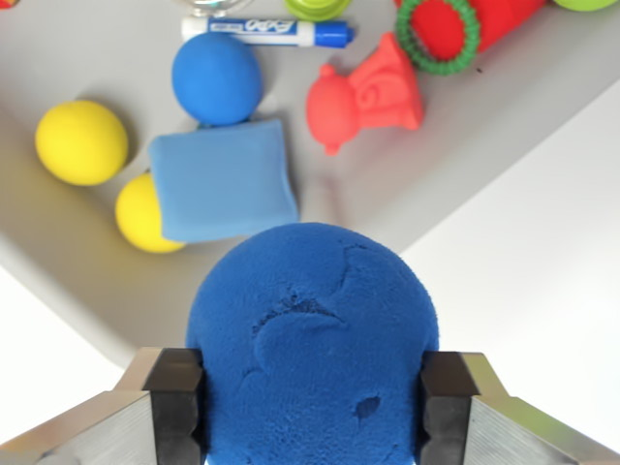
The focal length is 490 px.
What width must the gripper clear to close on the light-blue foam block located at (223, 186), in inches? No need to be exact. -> 4
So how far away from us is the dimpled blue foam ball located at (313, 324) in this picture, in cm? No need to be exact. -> 9
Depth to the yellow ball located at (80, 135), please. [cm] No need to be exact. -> 34
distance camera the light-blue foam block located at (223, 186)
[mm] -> 340
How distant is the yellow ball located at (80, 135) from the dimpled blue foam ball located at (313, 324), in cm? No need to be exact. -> 31
